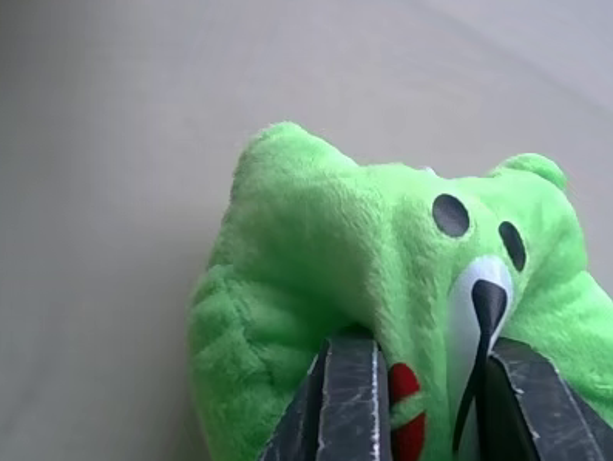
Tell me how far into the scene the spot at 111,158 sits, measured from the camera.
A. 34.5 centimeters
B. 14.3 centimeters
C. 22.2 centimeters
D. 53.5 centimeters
B
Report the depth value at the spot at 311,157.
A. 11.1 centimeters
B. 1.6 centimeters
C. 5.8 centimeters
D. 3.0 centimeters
A
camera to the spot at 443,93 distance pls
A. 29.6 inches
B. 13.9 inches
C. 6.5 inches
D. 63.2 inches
C
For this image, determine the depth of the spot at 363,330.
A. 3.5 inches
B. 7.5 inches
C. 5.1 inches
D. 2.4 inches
A
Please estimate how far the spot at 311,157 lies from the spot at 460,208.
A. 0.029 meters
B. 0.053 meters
A
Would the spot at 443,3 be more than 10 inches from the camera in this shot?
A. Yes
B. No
B
